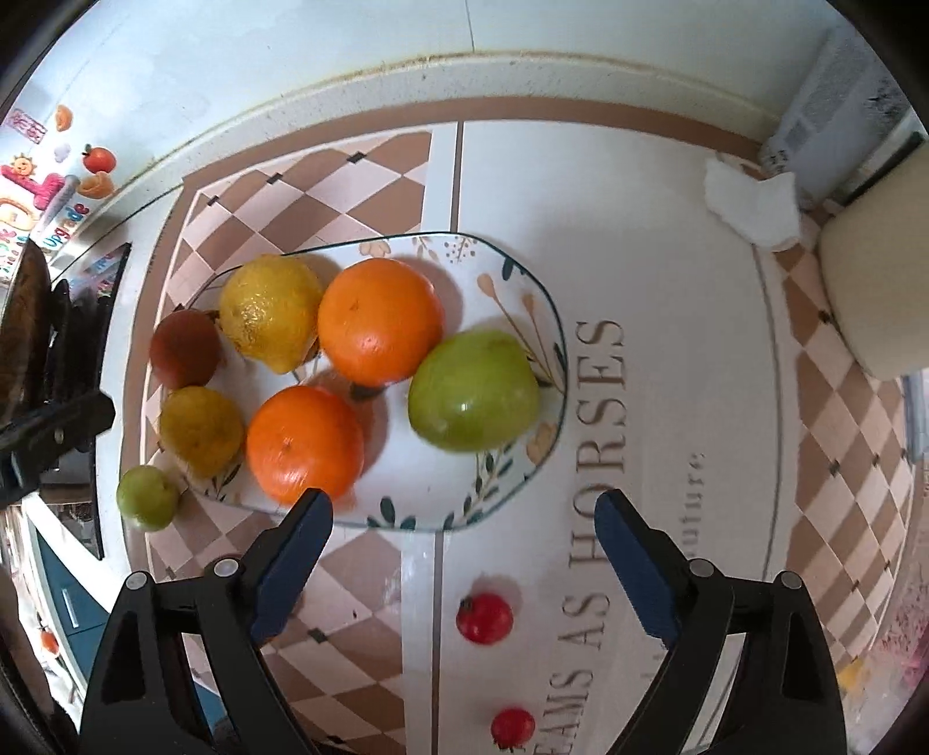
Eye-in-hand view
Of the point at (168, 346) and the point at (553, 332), the point at (553, 332) is lower.
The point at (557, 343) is three centimetres above the table.
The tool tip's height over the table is seven centimetres.
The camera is twenty centimetres above the table.
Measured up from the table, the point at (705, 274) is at zero centimetres.
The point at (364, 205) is zero centimetres above the table.
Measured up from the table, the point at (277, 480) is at six centimetres.
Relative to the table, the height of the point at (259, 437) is six centimetres.
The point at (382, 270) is five centimetres above the table.
